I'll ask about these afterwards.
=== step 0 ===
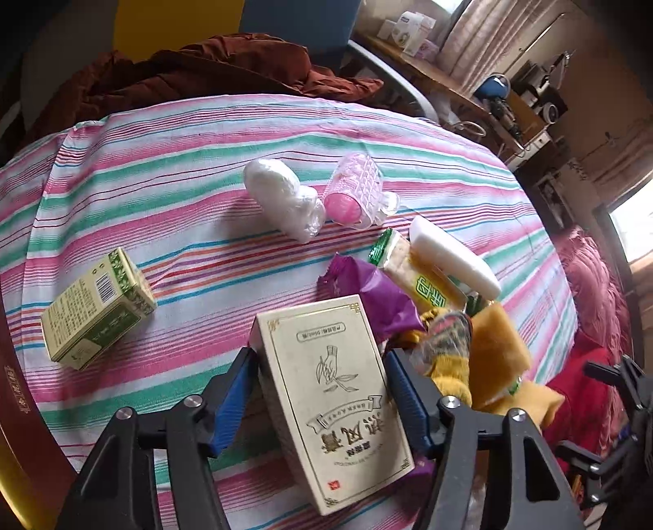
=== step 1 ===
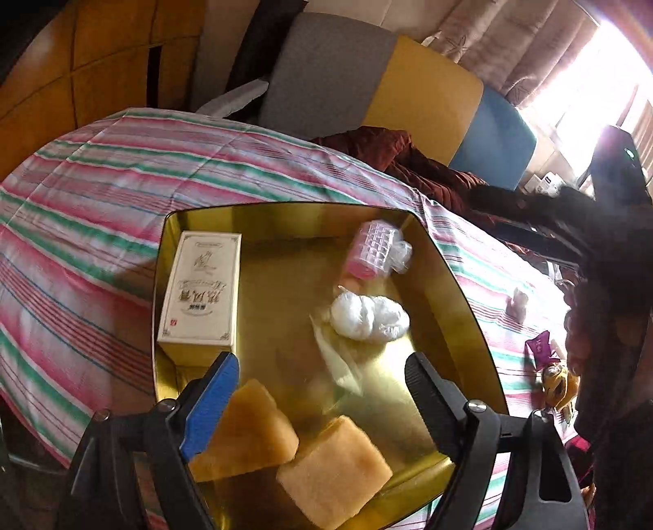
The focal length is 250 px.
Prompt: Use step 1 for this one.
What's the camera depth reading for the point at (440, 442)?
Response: Around 6.7 cm.

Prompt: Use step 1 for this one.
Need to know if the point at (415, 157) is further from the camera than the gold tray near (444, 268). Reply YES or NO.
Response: YES

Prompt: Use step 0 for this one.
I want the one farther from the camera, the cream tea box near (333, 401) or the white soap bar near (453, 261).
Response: The white soap bar is farther.

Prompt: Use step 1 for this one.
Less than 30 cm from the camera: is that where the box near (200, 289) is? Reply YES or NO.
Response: YES

